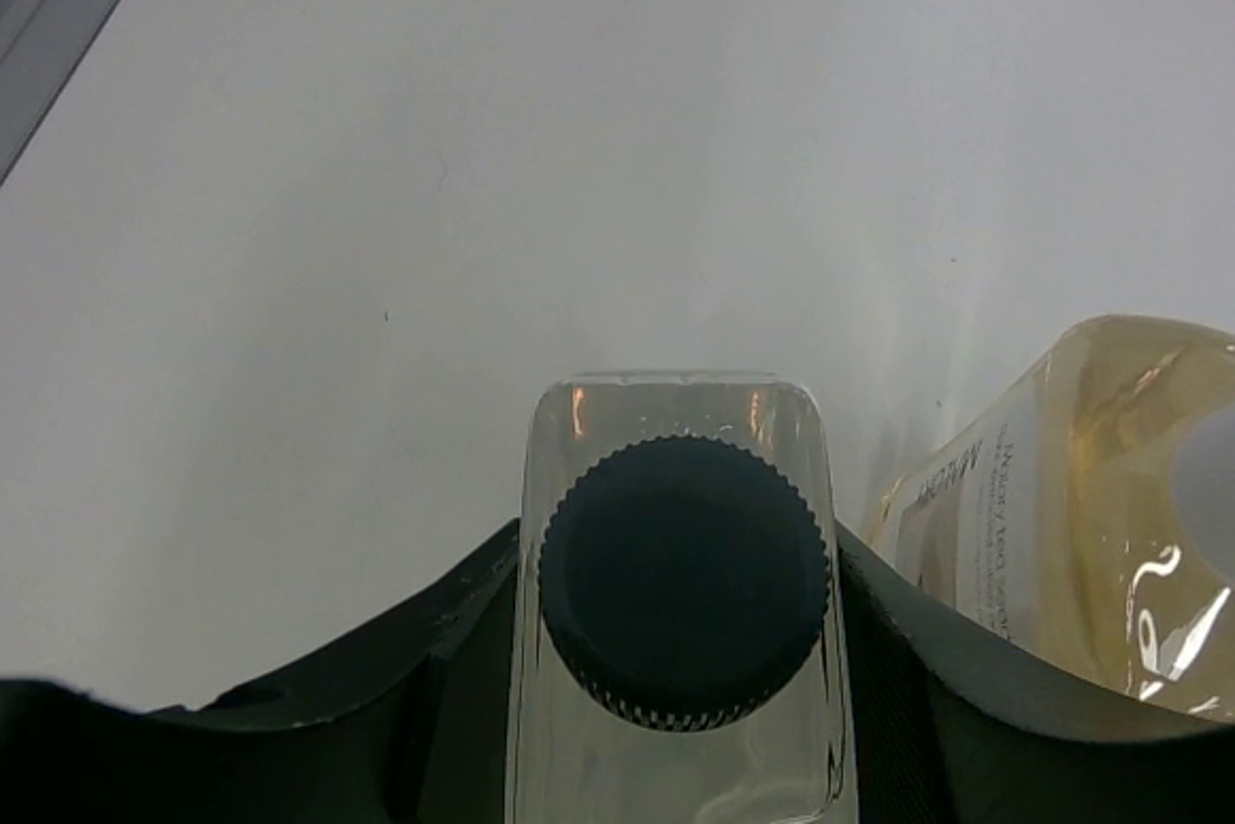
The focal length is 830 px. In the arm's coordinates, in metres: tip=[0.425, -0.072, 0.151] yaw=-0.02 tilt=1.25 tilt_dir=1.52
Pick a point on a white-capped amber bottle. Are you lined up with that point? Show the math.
White-capped amber bottle: at (1129, 518)
Spot straight below the gripper: (674, 540)
Offset right in the image ≈ 0.072 m
Offset up in the image ≈ -0.001 m
Image right, in the arm's axes = (cos(yaw), sin(yaw)) = (cos(-0.02), sin(-0.02)) = (1.000, -0.020)
Image up, in the arm's axes = (-sin(yaw), cos(yaw)) = (0.020, 1.000)
Move = offset right × image right + offset up × image up = 0.072 × (1.000, -0.020) + (-0.001) × (0.020, 1.000) = (0.072, -0.002) m
Target = tip + move = (0.425, -0.072) + (0.072, -0.002) = (0.497, -0.074) m
Length of the move = √(0.072² + (-0.002)²) = 0.072 m
Lined up (within 0.02 m)? 0.072 ≥ 0.02, so no
